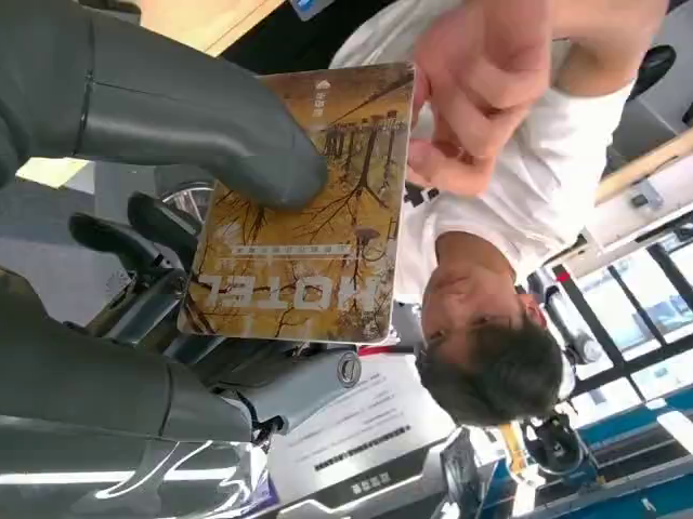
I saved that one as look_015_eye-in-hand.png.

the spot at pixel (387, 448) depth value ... 6.78 meters.
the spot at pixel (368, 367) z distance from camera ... 7.10 meters.
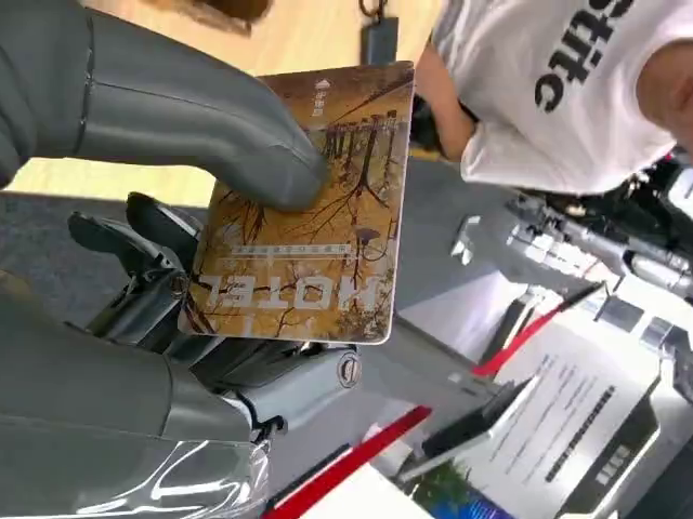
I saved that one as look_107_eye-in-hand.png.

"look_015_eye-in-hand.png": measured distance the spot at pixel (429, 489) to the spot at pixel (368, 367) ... 1.86 meters.
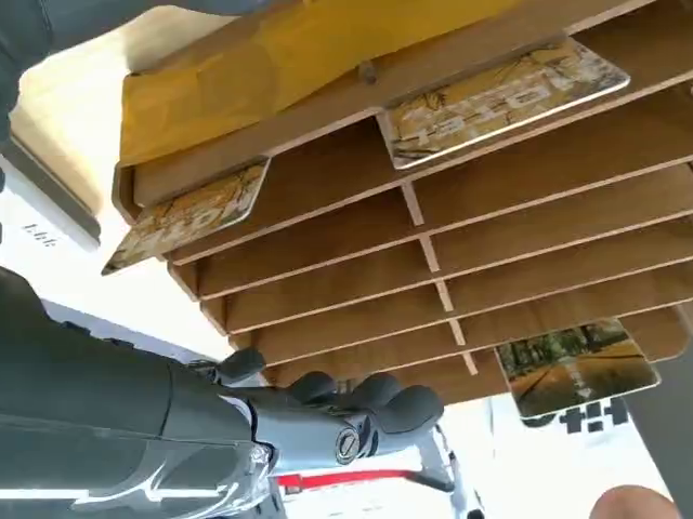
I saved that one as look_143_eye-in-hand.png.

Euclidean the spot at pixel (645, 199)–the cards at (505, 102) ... 0.10 meters.
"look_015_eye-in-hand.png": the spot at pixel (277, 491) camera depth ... 7.02 meters.
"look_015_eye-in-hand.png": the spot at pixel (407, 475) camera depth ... 6.65 meters.
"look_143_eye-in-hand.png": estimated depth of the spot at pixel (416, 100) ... 0.14 meters.
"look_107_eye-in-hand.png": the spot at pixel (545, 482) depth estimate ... 6.49 meters.
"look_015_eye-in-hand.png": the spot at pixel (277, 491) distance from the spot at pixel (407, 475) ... 2.00 meters.
